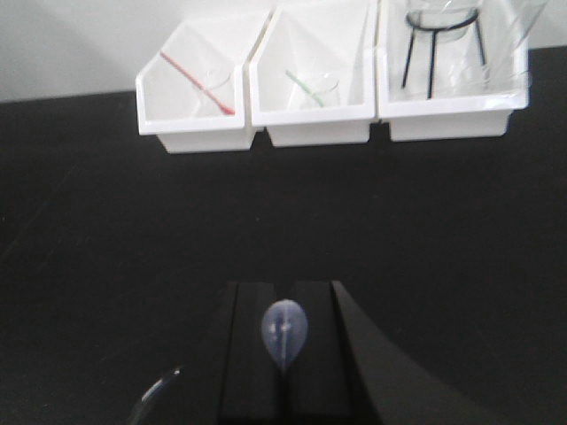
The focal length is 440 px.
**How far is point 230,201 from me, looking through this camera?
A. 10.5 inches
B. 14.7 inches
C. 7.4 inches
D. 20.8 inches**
D

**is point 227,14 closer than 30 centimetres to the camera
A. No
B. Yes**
A

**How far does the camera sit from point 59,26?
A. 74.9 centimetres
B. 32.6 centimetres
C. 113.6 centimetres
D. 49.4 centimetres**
A

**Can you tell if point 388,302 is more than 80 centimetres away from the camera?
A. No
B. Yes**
A

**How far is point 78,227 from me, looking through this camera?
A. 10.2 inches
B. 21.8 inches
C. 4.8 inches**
B

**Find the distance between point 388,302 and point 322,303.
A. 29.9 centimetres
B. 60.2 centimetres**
A

